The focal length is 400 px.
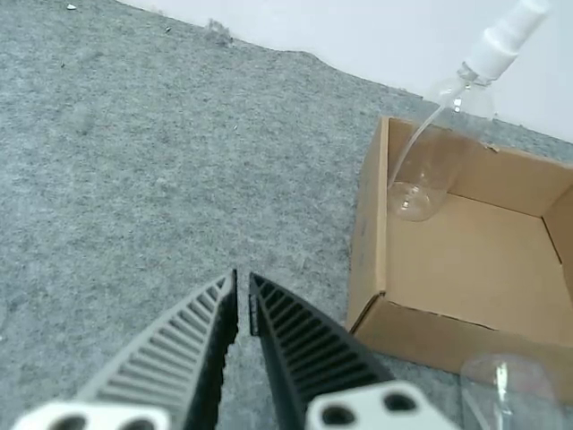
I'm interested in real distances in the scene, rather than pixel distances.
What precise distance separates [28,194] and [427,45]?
16.79 inches

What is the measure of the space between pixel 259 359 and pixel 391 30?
402 mm

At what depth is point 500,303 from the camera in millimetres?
293

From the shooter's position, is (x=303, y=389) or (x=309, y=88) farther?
(x=309, y=88)

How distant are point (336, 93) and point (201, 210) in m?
0.22

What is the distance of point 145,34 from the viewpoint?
0.44 meters

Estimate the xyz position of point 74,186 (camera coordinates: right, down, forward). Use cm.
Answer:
(-14.5, -2.3, 27.8)

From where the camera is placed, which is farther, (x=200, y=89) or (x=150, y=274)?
(x=200, y=89)

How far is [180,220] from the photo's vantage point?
0.28 meters

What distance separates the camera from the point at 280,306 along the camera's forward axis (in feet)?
0.38

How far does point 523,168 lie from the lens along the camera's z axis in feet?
1.09

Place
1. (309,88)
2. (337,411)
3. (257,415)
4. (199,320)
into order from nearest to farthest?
(337,411) < (199,320) < (257,415) < (309,88)

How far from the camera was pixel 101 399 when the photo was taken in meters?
0.08

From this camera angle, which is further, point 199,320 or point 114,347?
point 114,347

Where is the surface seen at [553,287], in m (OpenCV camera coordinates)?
(0.205, 0.051, 0.309)

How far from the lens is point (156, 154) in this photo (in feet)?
1.06

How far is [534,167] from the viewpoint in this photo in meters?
0.33

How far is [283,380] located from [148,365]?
0.03m

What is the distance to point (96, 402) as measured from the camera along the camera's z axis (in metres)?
0.08

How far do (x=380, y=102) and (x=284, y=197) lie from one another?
0.649 feet

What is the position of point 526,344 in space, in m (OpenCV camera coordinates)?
(0.126, 0.064, 0.211)

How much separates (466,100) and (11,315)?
0.31m

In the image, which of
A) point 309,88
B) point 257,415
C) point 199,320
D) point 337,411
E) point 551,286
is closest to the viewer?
point 337,411
